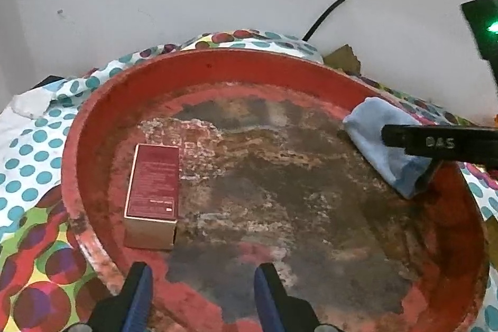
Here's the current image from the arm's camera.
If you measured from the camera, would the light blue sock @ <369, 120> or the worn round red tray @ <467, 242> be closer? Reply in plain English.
Looking at the light blue sock @ <369, 120> and the worn round red tray @ <467, 242>, the camera sits closer to the worn round red tray.
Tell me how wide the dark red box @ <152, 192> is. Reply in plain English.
The width of the dark red box @ <152, 192> is 2.8cm.
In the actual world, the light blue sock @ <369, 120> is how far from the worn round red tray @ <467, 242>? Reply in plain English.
From the light blue sock @ <369, 120> to the worn round red tray @ <467, 242> it is 14.0cm.
